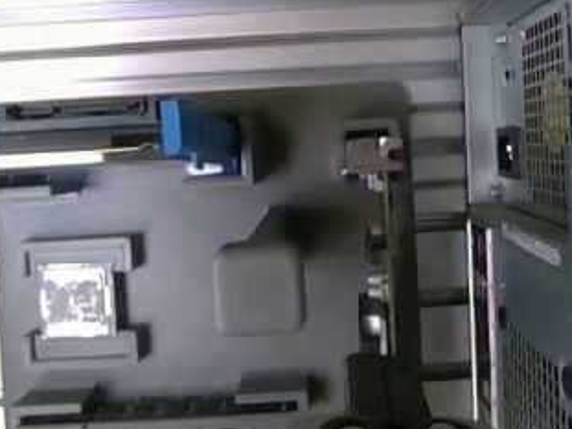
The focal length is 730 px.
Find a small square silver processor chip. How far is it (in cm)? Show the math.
Position in the image: (78, 293)
Edge pixels: (39, 302), (114, 298)
Size in the image = √((114 - 39)² + (302 - 298)²) = 75 px
Physical size ≈ 3.7 cm
Depth = focal length · physical size / size in the image = 730 · 3.7 / 75 = 36.0 cm
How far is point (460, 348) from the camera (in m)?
0.382
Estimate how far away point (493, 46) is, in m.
0.359
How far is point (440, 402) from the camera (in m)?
0.382
